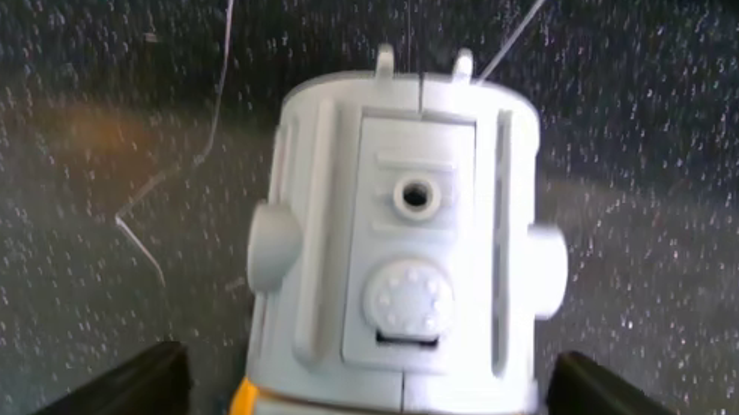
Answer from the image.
(1) i need the depth for the surface at column 460, row 209
Solution: ~71 mm
(2) i need the depth for the surface at column 248, row 182
Solution: ~144 mm
(3) i need the depth for the surface at column 313, row 253
Solution: ~70 mm
